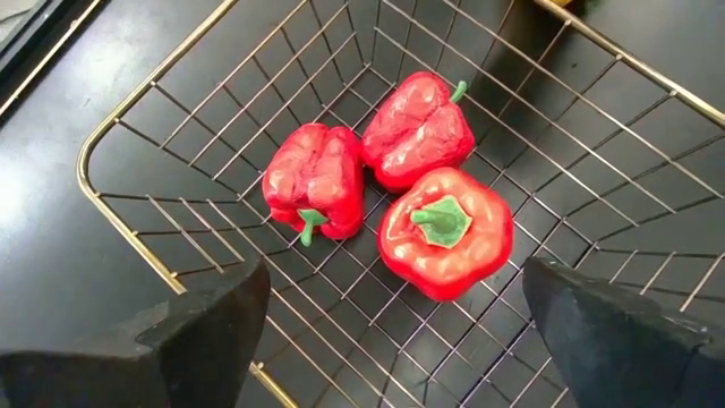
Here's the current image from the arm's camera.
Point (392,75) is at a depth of 30.9 cm.
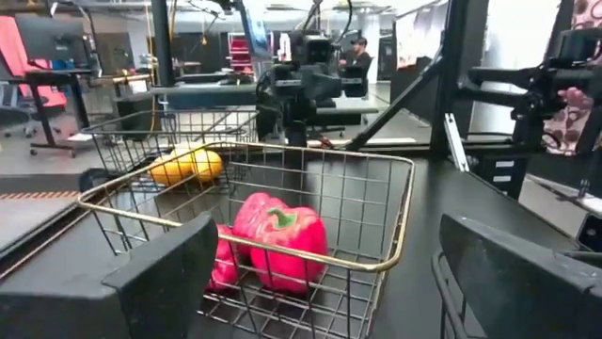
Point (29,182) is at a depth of 300.6 cm.
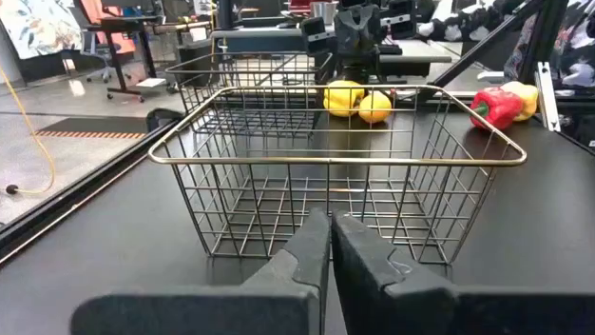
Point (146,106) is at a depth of 387.9 cm.
